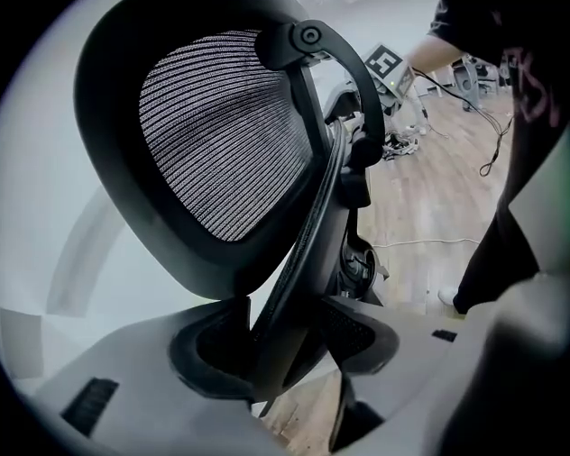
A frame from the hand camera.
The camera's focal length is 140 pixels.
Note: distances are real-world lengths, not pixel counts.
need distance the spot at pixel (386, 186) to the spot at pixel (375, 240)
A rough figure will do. Looks like 64 centimeters.
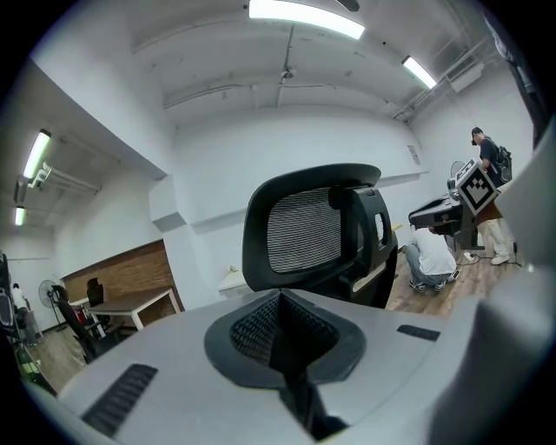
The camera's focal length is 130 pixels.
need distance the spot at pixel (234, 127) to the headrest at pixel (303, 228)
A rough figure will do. Looks like 218 centimeters.
